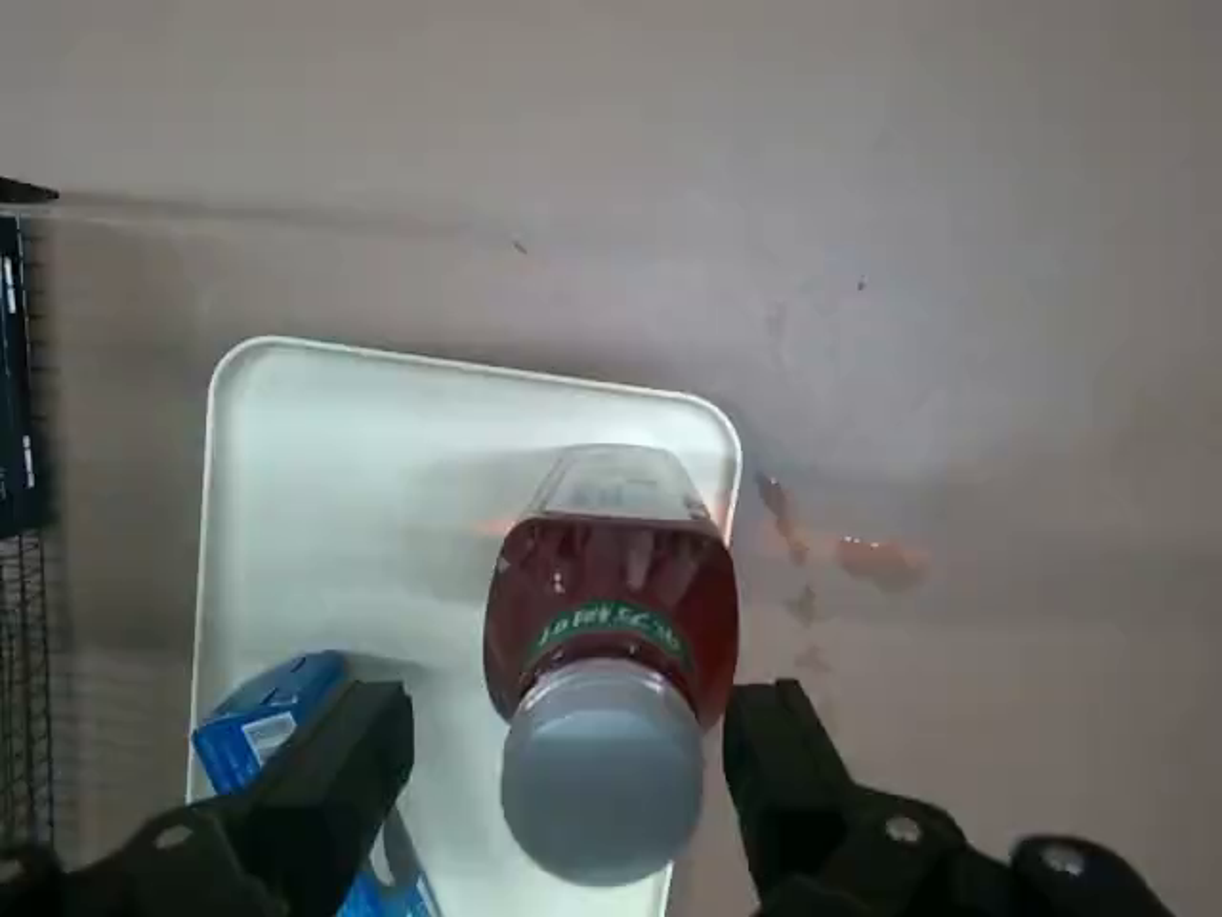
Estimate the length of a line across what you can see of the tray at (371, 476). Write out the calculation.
True size ~ 26.7 cm
Opposite edges: (416, 844), (484, 367)
Size in the image = sqrt((484 - 416)**2 + (844 - 367)**2) = 482 px
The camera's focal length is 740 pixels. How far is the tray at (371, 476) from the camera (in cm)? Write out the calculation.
Depth = focal length * true size / size in the image = 740 * 26.7 / 482 = 41.0 cm
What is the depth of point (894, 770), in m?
0.405
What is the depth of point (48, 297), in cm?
36.7
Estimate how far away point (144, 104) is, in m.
0.354
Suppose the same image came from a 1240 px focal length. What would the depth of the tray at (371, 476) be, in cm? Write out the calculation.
Depth = focal length * true size / size in the image = 1240 * 26.7 / 482 = 68.7 cm
